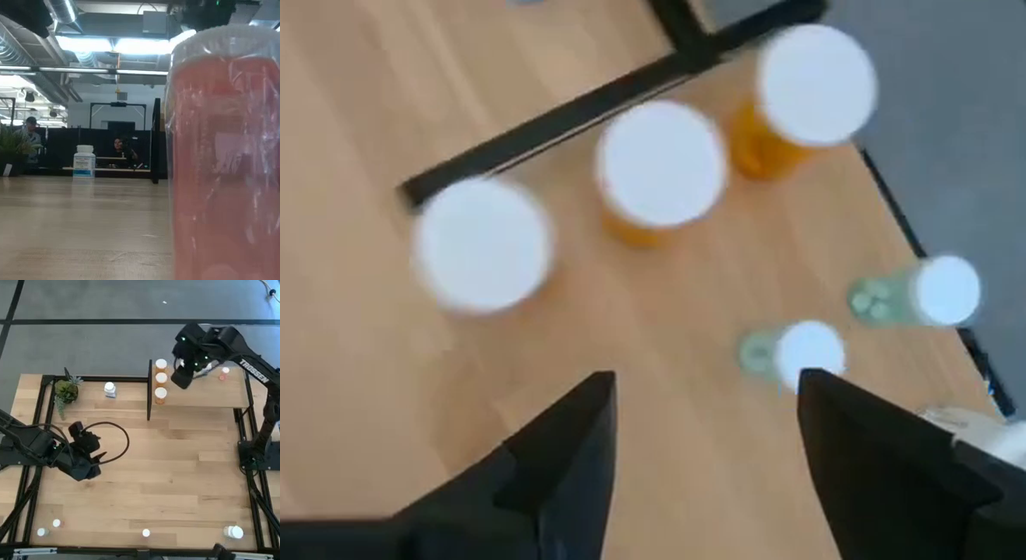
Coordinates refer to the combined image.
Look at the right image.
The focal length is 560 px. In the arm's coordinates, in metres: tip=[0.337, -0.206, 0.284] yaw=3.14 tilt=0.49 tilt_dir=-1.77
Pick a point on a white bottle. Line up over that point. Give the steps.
White bottle: at (1020, 447)
Going straight down, the gripper lands at: (649, 379)
Gap right in the image ~ 0.136 m
Gap up in the image ~ -0.025 m
Image right, in the arm's axes = (cos(yaw), sin(yaw)) = (cos(3.14), sin(3.14)) = (-1.000, 0.002)
Image up, in the arm's axes = (-sin(yaw), cos(yaw)) = (-0.002, -1.000)
Move = gap right * image right + gap up * image up = 0.136 * (-1.000, 0.002) + (-0.025) * (-0.002, -1.000) = (-0.136, 0.025) m
Goal = tip + move = (0.337, -0.206) + (-0.136, 0.025) = (0.201, -0.181) m
Distance to move = sqrt((-0.136)**2 + 0.025**2) = 0.138 m
Already lined up (within 0.02 m)? 0.138 >= 0.02, so no
